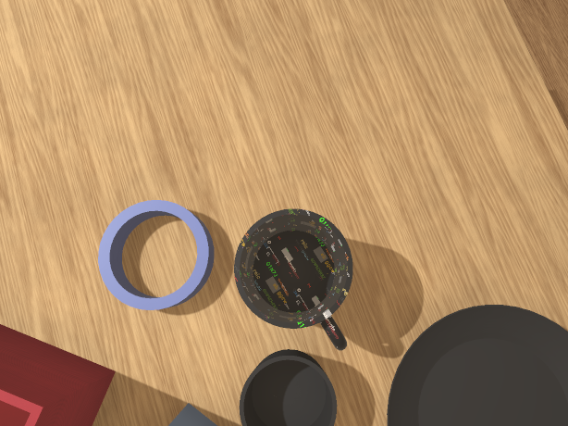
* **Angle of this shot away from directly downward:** 10°
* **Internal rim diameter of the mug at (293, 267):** 3.0 inches
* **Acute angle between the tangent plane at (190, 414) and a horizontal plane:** 90°
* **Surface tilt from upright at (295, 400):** 90°
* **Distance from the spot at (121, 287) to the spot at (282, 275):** 5.5 inches
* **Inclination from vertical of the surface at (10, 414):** 90°
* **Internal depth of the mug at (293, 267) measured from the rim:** 3.2 inches
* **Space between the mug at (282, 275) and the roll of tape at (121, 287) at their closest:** 1.3 inches
